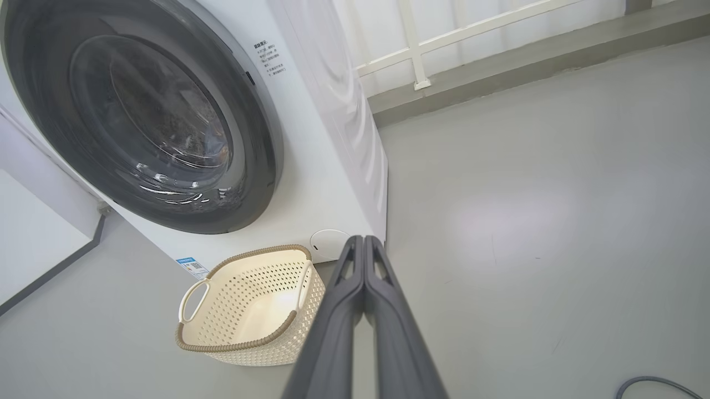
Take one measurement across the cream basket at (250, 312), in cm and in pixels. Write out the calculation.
Real size ≈ 23.8 cm
Endpoints: (250, 252), (250, 365)
Size in pixels = 365 - 252 = 113 px
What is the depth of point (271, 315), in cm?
65.0
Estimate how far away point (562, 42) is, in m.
1.092
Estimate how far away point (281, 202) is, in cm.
56.8
